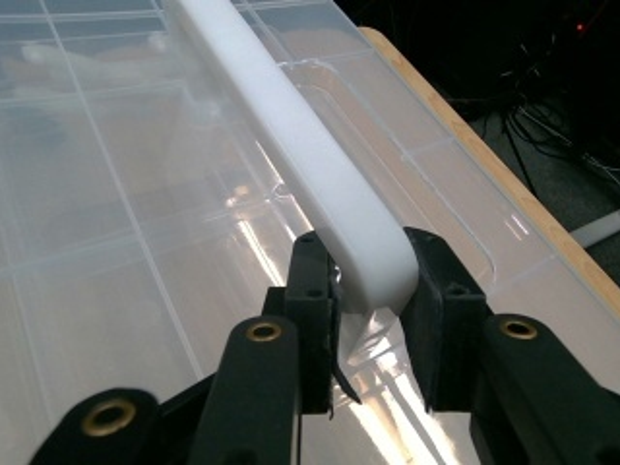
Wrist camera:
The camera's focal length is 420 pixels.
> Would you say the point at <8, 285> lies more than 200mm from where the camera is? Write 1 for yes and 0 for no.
1
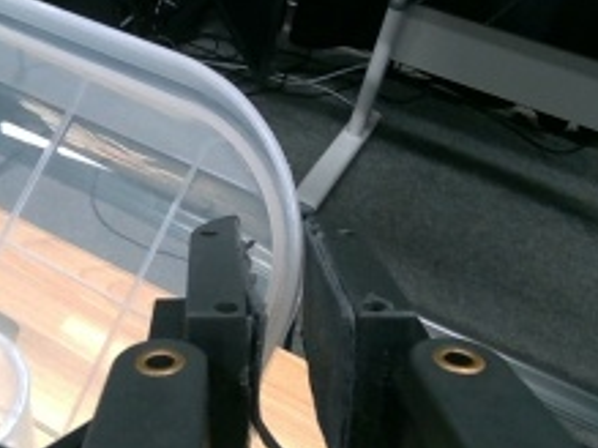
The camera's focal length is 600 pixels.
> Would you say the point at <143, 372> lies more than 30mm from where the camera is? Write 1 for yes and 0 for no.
1
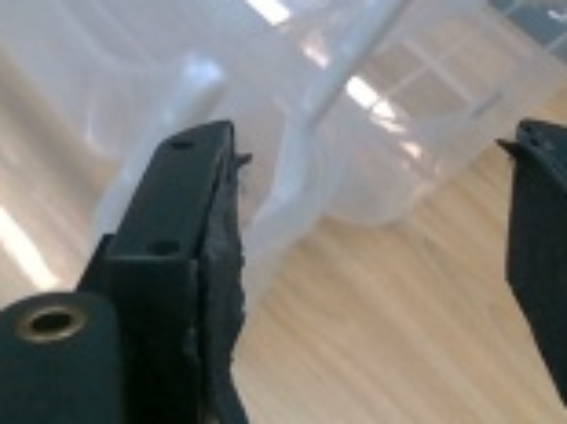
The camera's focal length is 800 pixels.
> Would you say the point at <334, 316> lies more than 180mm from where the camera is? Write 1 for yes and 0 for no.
1
